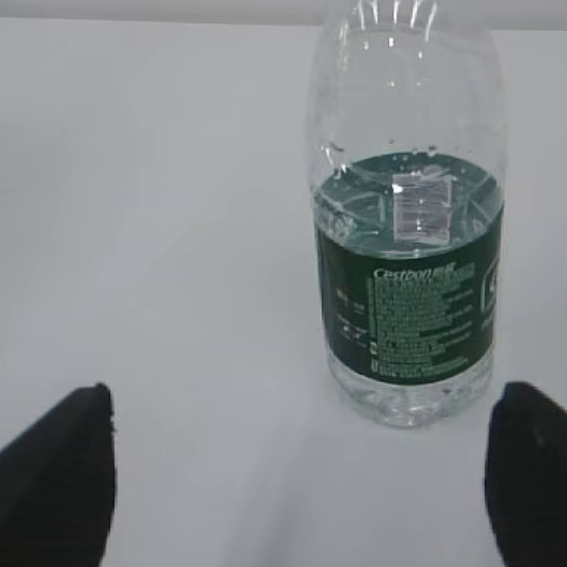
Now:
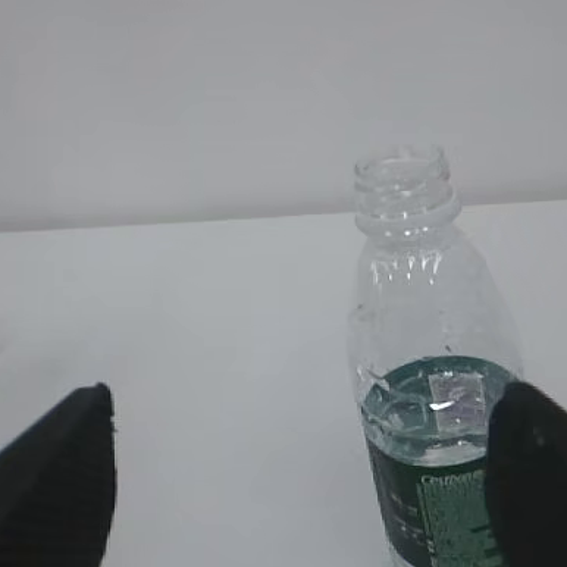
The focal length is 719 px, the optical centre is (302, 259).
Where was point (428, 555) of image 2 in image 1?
[369, 358]
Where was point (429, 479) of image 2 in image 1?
[383, 273]
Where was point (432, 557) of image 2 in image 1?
[373, 360]
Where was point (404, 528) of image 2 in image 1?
[347, 327]
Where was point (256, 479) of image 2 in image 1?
[190, 284]
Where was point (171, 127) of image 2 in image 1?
out of view
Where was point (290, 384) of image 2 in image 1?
[235, 194]
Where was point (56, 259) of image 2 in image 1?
out of view
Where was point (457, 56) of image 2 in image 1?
out of view
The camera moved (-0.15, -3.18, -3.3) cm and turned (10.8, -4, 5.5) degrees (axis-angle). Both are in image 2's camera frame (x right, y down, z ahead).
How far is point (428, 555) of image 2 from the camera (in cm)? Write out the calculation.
In image 1: (369, 358)
Lens distortion: small
With the camera's turn undone = (369, 358) rotated by (-10.8, 4, -5.5) degrees = (441, 493)
Shift in y = 493 - 555 = -62 px
Pixels from centre = 493 - 259 = 234 px
Depth = (focal length * move down - pixels from centre * move ahead) / shift = (719 * (-3.18) - 234 * (-3.3)) / (-62) = (-2286.42 - (-772.2)) / (-62) = -1514.22 / (-62) = 24.4 cm
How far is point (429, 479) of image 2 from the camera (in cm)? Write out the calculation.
In image 1: (383, 273)
Lens distortion: small
With the camera's turn undone = (383, 273) rotated by (-10.8, 4, -5.5) degrees = (444, 401)
Shift in y = 401 - 479 = -78 px
Pixels from centre = 401 - 259 = 142 px
Depth = (focal length * move down - pixels from centre * move ahead) / shift = (719 * (-3.18) - 142 * (-3.3)) / (-78) = (-2286.42 - (-468.6)) / (-78) = -1817.82 / (-78) = 23.3 cm
